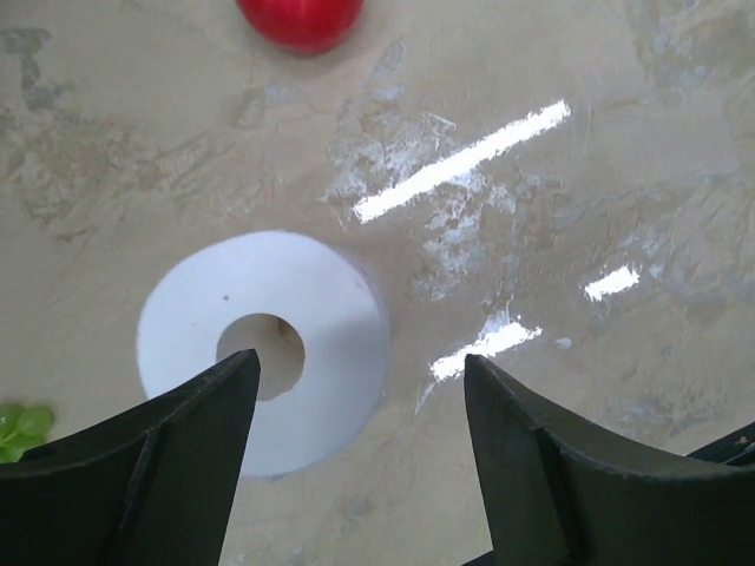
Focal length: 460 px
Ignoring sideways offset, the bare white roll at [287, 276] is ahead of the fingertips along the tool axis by 0.053 m.
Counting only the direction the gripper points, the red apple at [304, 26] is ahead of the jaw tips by 0.196 m.
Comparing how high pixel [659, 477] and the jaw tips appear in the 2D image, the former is lower.
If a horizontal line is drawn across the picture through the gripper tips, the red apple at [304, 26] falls above it.
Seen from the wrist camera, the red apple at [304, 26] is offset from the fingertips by 0.035 m to the left.
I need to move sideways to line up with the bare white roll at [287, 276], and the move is 0.033 m to the left.
